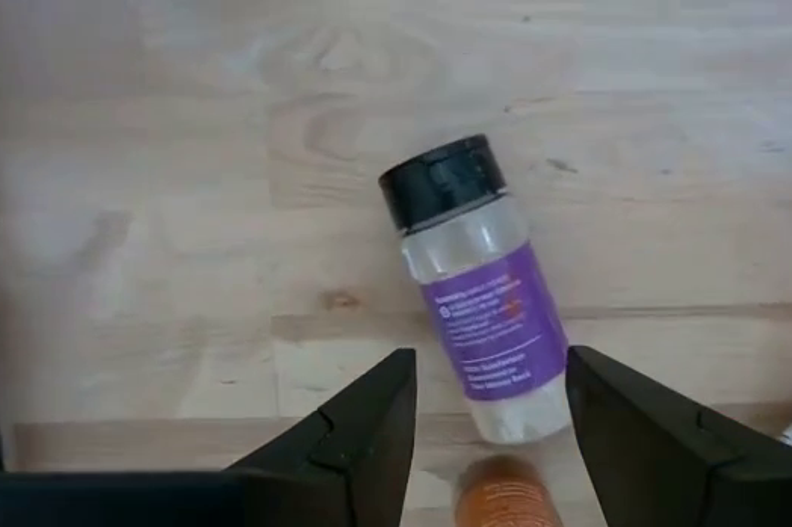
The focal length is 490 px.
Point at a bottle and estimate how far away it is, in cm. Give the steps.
Position in the image: (473, 266)
Endpoints: (427, 153), (548, 433)
Apparent span = sqrt((548 - 427)**2 + (433 - 153)**2) = 305 px
True span ~ 11.1 cm
Depth = focal length * true span / apparent span = 490 * 11.1 / 305 = 17.8 cm
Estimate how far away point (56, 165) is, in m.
0.211
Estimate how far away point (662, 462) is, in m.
0.067
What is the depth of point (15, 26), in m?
0.203
